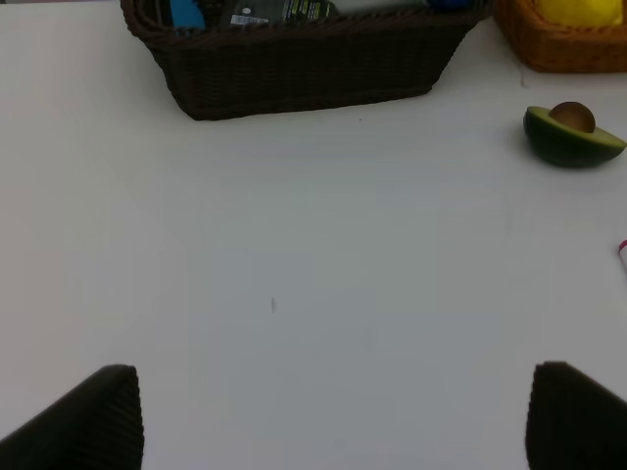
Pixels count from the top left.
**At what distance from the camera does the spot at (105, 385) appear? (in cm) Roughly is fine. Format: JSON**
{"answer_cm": 11}

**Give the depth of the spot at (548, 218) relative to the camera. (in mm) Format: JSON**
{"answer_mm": 498}

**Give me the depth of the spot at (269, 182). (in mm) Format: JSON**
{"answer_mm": 500}

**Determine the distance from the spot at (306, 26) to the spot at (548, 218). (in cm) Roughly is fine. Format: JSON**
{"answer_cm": 25}

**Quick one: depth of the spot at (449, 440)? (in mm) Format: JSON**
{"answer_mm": 378}

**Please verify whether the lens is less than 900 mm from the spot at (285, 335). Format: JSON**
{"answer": true}

